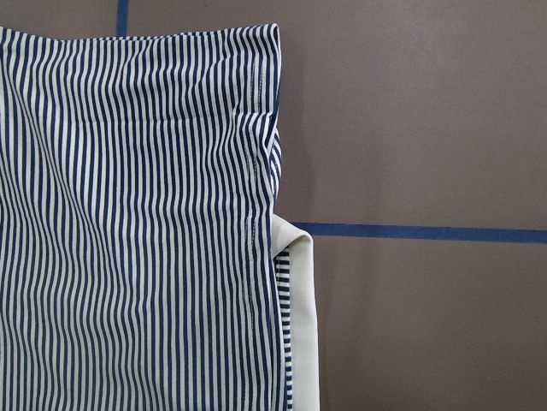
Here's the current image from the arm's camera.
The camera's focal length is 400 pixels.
Query: Checking: how far is the surface at (44, 216) from my camera right now? (in cm)
Result: 33 centimeters.
Query: How far is it from the surface at (101, 166) over to the surface at (1, 267)? (in cm)
Result: 12 centimeters.
Query: depth from camera for the surface at (1, 267)
(in cm)
Result: 33 centimeters.
Query: Camera distance of the surface at (101, 166)? (in cm)
Result: 33 centimeters.
Query: Range to the surface at (129, 84)? (in cm)
Result: 32 centimeters.
